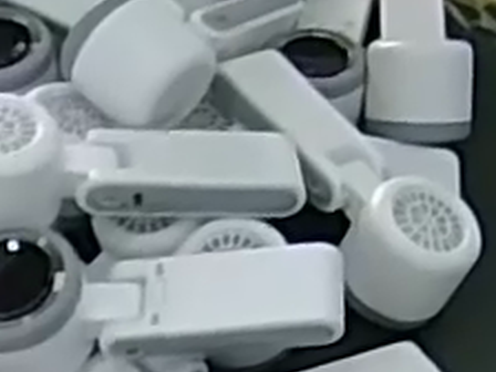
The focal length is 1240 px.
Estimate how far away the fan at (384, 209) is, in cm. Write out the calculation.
Opposite edges: (269, 48), (439, 313)
True span: about 15.5 cm
Span in pixels = sqrt((439 - 269)^2 + (313 - 48)^2) = 315 px
Distance = focal length * true span / span in pixels = 1240 * 15.5 / 315 = 61.0 cm
